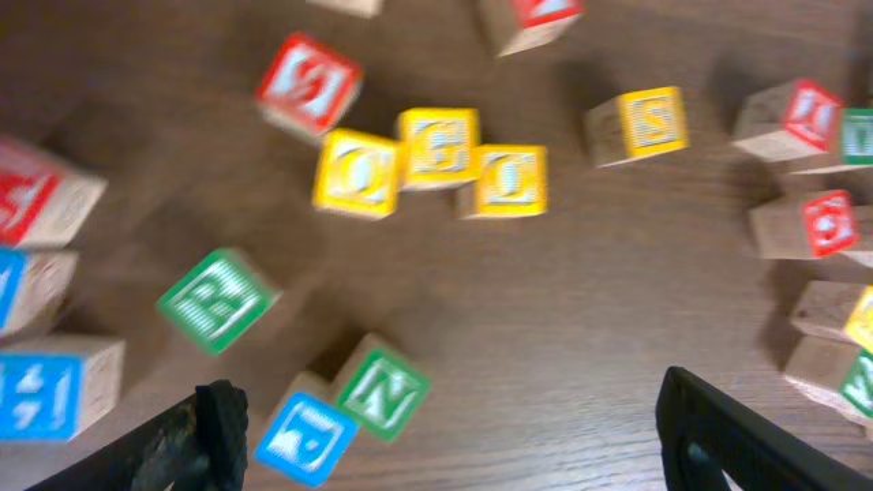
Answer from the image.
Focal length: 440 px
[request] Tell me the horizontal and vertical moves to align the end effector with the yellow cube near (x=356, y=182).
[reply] Translate 3.2cm left and 1.6cm up.
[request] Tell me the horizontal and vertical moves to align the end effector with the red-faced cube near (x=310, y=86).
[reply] Translate 5.0cm left and 5.2cm up.
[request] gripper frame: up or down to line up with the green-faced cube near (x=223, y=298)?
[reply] Move down.
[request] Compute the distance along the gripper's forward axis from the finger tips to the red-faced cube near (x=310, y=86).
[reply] That'd be 11.5cm.
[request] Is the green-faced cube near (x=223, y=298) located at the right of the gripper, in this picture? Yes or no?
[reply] no
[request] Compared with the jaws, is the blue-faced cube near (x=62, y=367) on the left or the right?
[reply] Left, as far as I can tell.
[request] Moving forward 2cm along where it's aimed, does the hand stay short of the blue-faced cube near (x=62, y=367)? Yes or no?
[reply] yes
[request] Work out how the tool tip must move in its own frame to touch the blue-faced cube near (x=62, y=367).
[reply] Shift 13.4cm left, 3.6cm down and 5.1cm forward.
